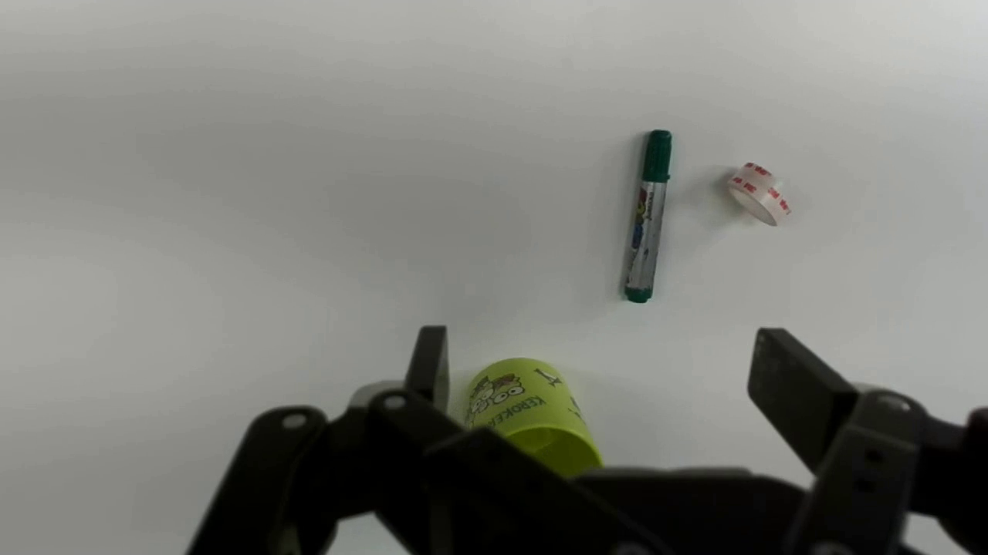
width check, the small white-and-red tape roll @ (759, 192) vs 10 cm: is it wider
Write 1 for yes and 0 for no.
0

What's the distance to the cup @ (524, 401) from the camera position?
Approximately 36.0 cm.

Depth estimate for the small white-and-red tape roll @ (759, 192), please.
It's about 36.3 cm away.

